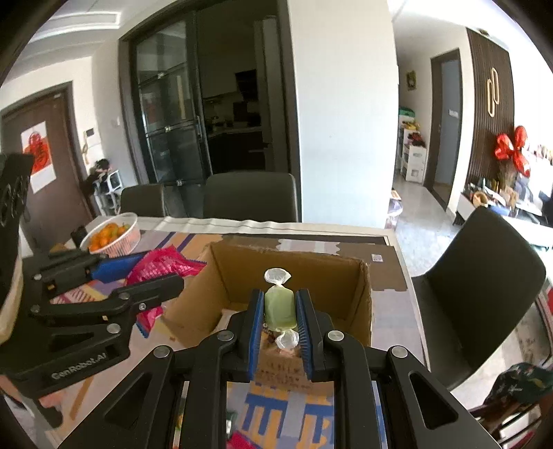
The camera is separated from the green wrapped candy @ (280, 307) by 11.4cm.
The range from the camera to the surface at (420, 109) is 243.8cm.
In camera coordinates, the surface at (166, 236) has a depth of 64.2cm.
distance from the surface at (310, 352) to the green wrapped candy @ (280, 307) is roughly 4.5cm
